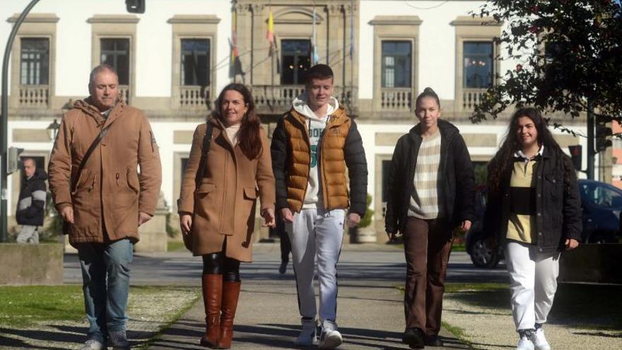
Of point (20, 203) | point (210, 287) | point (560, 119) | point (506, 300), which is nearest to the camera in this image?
point (210, 287)

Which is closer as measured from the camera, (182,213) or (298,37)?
(182,213)

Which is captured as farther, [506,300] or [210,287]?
[506,300]

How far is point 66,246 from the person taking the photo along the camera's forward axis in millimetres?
32500

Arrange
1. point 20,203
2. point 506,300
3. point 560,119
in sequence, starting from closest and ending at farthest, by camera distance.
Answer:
1. point 506,300
2. point 20,203
3. point 560,119

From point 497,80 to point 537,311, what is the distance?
30.0 m

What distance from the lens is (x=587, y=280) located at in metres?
13.9

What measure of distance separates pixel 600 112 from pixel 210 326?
8.42 m

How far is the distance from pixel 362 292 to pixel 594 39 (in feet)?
12.5

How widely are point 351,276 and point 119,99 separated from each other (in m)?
11.8

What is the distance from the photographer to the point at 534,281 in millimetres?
9016

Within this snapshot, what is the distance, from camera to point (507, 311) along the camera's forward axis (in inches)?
480

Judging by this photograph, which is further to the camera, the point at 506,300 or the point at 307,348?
the point at 506,300

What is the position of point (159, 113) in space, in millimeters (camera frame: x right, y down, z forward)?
(-5094, -2066, 43156)

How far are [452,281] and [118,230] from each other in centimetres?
1087

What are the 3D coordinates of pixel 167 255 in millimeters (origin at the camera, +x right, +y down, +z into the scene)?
(-3341, 1881, 29984)

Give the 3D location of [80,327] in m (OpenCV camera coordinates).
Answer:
(-1.82, 1.20, 10.12)

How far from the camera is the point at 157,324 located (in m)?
10.4

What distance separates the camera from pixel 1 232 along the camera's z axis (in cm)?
2022

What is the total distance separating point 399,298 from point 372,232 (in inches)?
1078

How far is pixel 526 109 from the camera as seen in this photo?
9.19 meters

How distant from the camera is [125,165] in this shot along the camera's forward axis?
27.3ft

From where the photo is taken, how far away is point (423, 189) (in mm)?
9211
